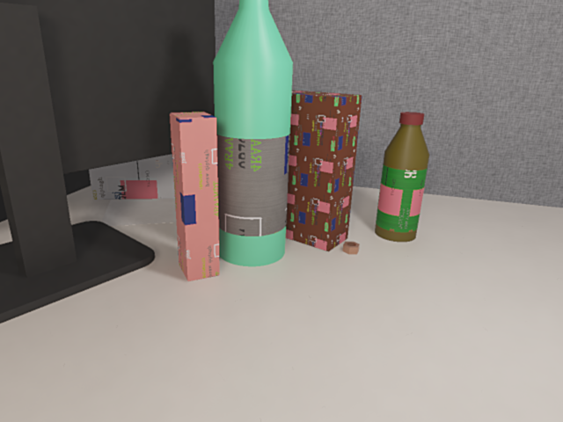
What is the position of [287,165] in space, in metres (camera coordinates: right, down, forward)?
(0.006, -0.053, 0.482)

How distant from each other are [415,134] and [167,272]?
35.6cm

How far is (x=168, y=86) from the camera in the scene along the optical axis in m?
0.536

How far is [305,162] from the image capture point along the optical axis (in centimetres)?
52.2

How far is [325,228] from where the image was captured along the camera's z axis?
20.98 inches

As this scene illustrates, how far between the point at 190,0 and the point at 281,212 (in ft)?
0.998

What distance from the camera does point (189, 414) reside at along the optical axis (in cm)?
28.7

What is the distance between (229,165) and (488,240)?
0.388 metres

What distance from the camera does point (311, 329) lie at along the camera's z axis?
38.5cm

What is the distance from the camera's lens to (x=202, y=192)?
42.7 centimetres

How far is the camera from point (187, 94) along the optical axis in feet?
1.849

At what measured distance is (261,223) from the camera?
477mm

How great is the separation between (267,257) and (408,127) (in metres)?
0.248

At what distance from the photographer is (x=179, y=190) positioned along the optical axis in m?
0.435

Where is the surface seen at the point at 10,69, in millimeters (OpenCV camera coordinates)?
(-254, -133, 370)

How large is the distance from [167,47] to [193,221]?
0.246 metres

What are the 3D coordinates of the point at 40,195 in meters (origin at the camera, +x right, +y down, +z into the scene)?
(-0.254, -0.016, 0.419)
